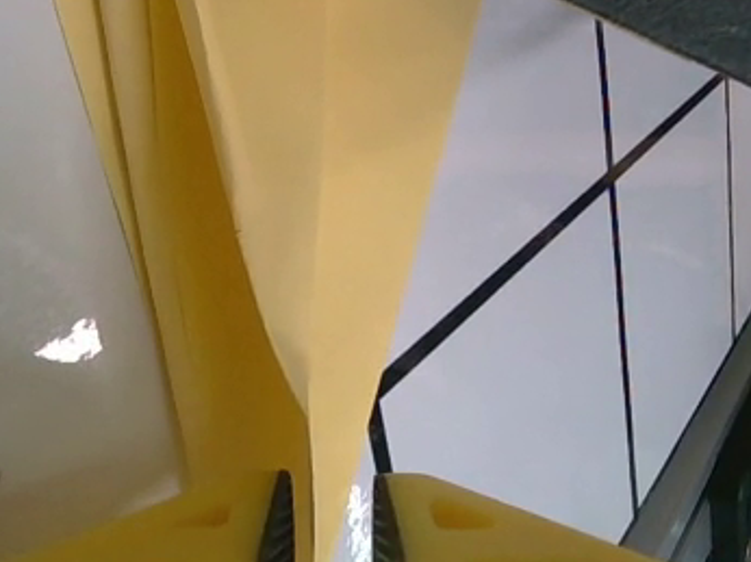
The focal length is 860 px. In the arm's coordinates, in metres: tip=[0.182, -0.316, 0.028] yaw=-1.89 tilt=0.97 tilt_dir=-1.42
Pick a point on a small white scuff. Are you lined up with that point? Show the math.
Small white scuff: at (81, 343)
Spot straight below the gripper: (209, 468)
Offset right in the image ≈ -0.018 m
Offset up in the image ≈ 0.018 m
Image right, in the arm's axes = (cos(yaw), sin(yaw)) = (cos(-1.89), sin(-1.89)) = (-0.314, -0.949)
Image up, in the arm's axes = (-sin(yaw), cos(yaw)) = (0.949, -0.314)
Move = offset right × image right + offset up × image up = -0.018 × (-0.314, -0.949) + 0.018 × (0.949, -0.314) = (0.023, 0.011) m
New position = tip + move = (0.182, -0.316) + (0.023, 0.011) = (0.205, -0.305) m
Distance to move = √(0.023² + 0.011²) = 0.025 m
Lined up (within 0.02 m)? 0.025 ≥ 0.02, so no
